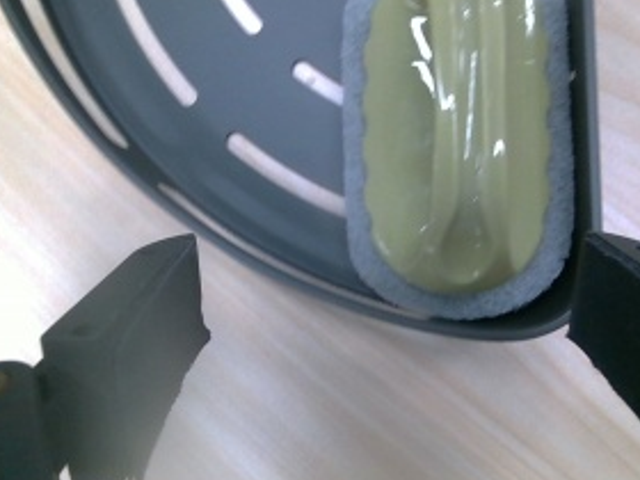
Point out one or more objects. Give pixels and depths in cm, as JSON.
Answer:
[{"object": "sponge", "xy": [458, 129], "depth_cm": 14.6}]

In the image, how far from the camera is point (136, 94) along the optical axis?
0.215 metres

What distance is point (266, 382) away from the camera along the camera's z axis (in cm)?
21.1

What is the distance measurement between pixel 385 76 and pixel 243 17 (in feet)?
0.257

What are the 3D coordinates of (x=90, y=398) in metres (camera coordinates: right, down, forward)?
(-0.031, 0.021, 0.068)

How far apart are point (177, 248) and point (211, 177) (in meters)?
0.123

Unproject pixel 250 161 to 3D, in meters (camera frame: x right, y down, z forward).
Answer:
(-0.029, -0.033, 0.209)

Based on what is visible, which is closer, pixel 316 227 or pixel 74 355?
pixel 74 355

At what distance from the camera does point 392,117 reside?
16.4cm

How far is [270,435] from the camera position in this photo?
211 millimetres

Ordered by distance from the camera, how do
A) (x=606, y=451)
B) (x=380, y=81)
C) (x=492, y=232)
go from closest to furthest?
(x=492, y=232)
(x=380, y=81)
(x=606, y=451)

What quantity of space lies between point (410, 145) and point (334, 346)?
9.1 cm

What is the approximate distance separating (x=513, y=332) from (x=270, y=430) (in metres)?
0.111

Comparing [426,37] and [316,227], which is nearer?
[426,37]

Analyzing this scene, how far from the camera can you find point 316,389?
0.208 meters

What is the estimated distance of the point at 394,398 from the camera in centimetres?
20.3

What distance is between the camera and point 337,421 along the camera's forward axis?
20.7 centimetres

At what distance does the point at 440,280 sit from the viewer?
0.157m
